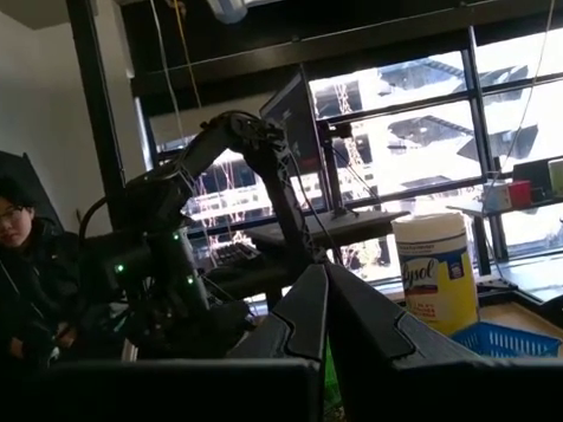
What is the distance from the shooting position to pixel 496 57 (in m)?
3.237

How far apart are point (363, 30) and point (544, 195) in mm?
1951

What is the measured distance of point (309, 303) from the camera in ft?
0.257

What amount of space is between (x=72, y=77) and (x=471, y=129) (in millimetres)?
3455

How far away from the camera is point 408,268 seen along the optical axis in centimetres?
56.0

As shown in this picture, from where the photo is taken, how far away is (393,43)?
320.6cm

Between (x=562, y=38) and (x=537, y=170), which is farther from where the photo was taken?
(x=562, y=38)

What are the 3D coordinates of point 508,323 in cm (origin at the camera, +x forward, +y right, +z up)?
(62.5, 37.8, -18.8)

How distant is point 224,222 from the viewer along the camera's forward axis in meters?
3.553

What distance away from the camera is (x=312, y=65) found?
133.31 inches

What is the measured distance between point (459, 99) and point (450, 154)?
1.573ft

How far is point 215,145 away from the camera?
579 millimetres

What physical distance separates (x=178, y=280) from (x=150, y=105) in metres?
3.303

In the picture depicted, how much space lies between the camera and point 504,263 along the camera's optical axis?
3209mm

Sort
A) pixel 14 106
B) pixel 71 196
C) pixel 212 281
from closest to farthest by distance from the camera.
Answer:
pixel 212 281 < pixel 14 106 < pixel 71 196

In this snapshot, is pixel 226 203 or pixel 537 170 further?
pixel 226 203

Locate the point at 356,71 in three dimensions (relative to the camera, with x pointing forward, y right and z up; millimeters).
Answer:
(3382, 669, 1237)

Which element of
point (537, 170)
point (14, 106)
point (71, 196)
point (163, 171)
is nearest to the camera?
point (163, 171)

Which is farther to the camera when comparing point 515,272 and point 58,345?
point 515,272

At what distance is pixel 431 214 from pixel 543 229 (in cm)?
326.4

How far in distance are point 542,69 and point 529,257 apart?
1.619m

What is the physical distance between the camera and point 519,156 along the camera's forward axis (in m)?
3.280

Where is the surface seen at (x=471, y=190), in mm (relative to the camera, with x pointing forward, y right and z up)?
(3346, 1686, 178)
